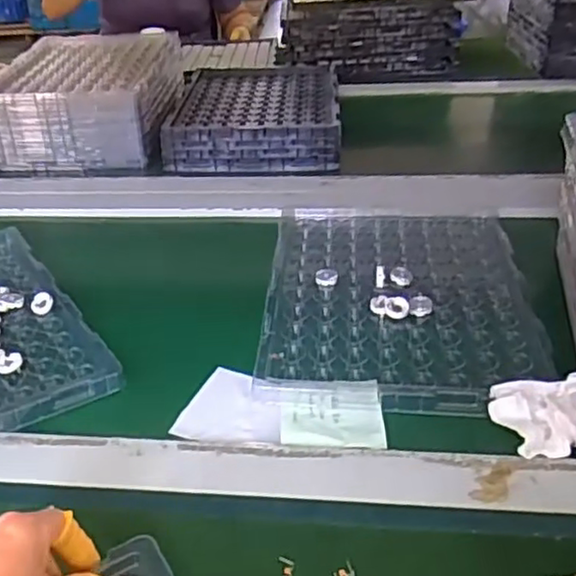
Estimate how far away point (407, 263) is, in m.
0.692
